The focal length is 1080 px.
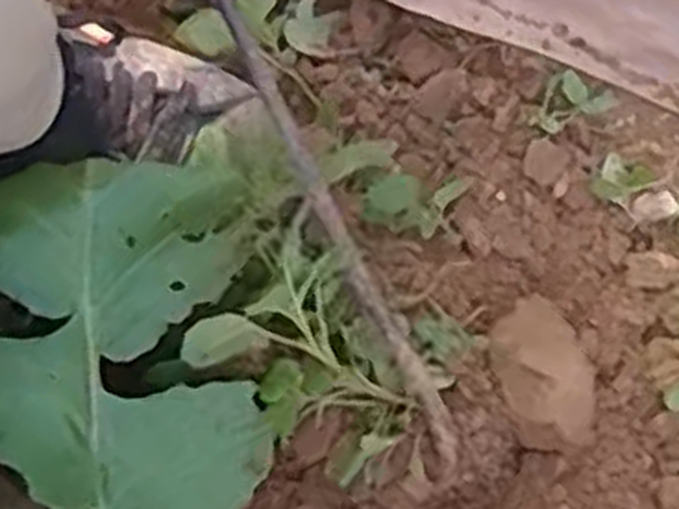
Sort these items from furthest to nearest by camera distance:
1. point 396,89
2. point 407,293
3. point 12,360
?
point 396,89 → point 407,293 → point 12,360

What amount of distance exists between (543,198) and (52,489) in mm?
253

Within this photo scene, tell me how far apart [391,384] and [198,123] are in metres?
0.150

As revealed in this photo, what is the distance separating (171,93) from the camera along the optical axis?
0.491 metres

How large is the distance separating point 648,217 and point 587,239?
3.0 cm

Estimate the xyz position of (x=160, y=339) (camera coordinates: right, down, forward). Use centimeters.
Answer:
(-7.3, 3.5, 44.6)

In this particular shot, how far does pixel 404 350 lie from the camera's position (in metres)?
0.440

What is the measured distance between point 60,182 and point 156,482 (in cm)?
12.7

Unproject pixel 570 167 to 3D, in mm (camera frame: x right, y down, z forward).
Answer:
(110, -42, 512)

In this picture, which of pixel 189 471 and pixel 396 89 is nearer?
pixel 189 471

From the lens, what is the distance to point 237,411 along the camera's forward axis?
452 mm

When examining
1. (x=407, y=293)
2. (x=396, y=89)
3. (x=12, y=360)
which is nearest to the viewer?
(x=12, y=360)

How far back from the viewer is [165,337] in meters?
0.447

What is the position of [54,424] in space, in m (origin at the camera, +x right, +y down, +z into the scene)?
(-0.111, 0.066, 0.429)

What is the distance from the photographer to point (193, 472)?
446mm

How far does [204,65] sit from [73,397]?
0.563ft

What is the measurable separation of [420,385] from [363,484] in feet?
0.166

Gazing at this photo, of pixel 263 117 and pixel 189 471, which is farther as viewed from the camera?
pixel 263 117

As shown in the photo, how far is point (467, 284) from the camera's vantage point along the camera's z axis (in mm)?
481

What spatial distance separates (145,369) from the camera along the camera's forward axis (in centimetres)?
44.5

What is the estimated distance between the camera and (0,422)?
0.423 m

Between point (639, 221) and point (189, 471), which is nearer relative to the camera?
point (189, 471)

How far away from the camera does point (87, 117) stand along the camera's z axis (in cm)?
48.1
